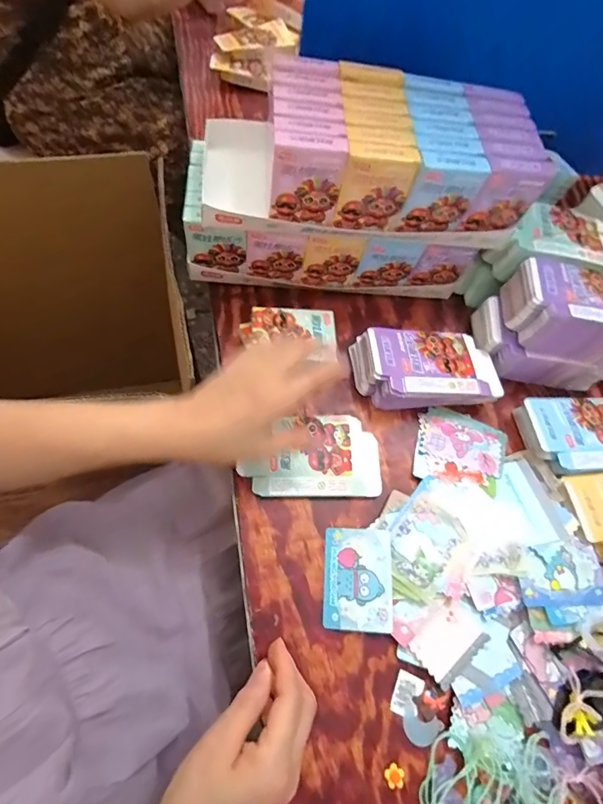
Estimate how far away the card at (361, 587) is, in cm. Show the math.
Edge pixels: (357, 529), (357, 632)
Actual size ~ 9.8 cm
Apparent size = 632 - 529 = 103 px
Focal length ~ 420 px
Depth = focal length * actual size / apparent size = 420 * 9.8 / 103 = 40.0 cm
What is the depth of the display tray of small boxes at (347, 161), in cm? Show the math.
Edge pixels: (197, 143), (550, 178)
Actual size ~ 38.7 cm
Apparent size = sqrt((550 - 197)**2 + (178 - 143)**2) = 355 px
Depth = focal length * actual size / apparent size = 420 * 38.7 / 355 = 45.8 cm
